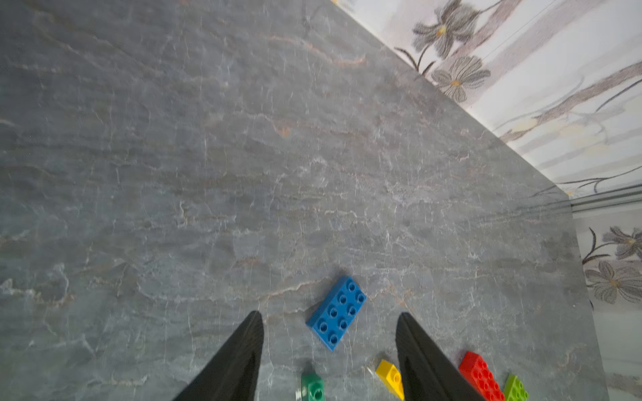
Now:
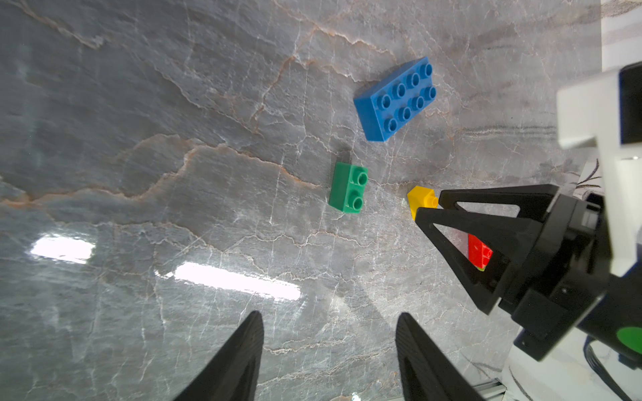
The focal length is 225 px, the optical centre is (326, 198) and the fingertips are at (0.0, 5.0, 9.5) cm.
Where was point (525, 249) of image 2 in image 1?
out of view
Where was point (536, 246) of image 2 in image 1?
out of view
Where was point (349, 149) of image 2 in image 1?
[310, 360]
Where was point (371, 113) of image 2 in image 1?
[317, 335]
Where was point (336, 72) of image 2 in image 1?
[288, 313]
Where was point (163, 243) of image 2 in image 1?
out of view
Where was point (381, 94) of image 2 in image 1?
[319, 321]
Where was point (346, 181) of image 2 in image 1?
[307, 398]
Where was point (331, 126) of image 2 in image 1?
[292, 351]
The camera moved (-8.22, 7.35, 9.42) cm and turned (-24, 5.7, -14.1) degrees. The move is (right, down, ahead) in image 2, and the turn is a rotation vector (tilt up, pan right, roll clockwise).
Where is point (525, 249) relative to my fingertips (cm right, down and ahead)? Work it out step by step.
Same point in image 1: out of view, so can't triangulate
Depth ≈ 12.7 cm
Right of the camera ≈ 11.3 cm
Down from the camera ≈ 2.7 cm
From the fingertips = (right, down, depth) - fingertips = (11.3, 2.7, 12.7) - (0.0, 5.0, 9.5) = (11.3, -2.3, 3.2) cm
Would the fingertips close on that exact spot? no
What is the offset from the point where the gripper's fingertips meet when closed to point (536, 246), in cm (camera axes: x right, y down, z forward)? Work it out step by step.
Same point in image 1: out of view, so can't triangulate
Depth ≈ 12.2 cm
Right of the camera ≈ 11.5 cm
Down from the camera ≈ 2.4 cm
From the fingertips = (right, down, depth) - fingertips = (11.5, 2.4, 12.2) - (0.0, 5.0, 9.5) = (11.5, -2.6, 2.7) cm
Would the fingertips close on that exact spot? no
